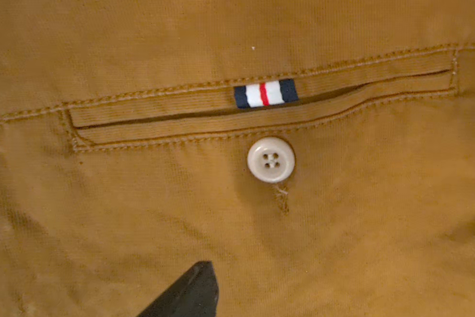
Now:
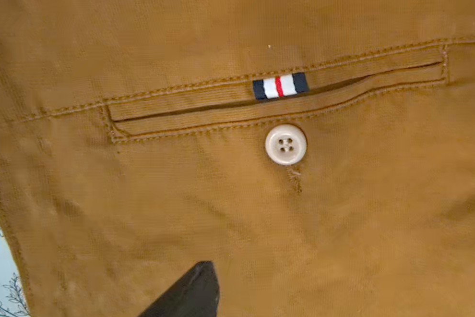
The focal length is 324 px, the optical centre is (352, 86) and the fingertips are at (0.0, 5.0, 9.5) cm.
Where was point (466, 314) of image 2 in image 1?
out of view
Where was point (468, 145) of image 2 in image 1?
out of view
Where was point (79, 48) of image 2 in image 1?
[32, 45]
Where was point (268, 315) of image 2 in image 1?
out of view
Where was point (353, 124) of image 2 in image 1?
[348, 138]
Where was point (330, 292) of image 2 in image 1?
[320, 316]
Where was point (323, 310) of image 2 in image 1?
out of view
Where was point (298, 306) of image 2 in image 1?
out of view
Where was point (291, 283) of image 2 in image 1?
[277, 308]
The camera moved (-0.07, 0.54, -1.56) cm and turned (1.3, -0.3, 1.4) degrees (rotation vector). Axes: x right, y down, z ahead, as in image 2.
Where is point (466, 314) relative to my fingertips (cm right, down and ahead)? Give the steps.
Match in image 1: out of view, so can't triangulate
Estimated depth ~ 16.2 cm
Right of the camera ~ 5.7 cm
Down from the camera ~ 10.7 cm
From the fingertips = (right, down, depth) - fingertips = (5.7, 10.7, 16.2) - (0.0, 5.0, 9.5) = (5.7, 5.7, 6.7) cm
Between the fingers? no
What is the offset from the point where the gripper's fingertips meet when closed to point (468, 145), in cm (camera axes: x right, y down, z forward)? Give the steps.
Match in image 1: out of view, so can't triangulate
Estimated depth ~ 14.2 cm
Right of the camera ~ 5.1 cm
Down from the camera ~ 2.4 cm
From the fingertips = (right, down, depth) - fingertips = (5.1, 2.4, 14.2) - (0.0, 5.0, 9.5) = (5.1, -2.6, 4.7) cm
Between the fingers? no
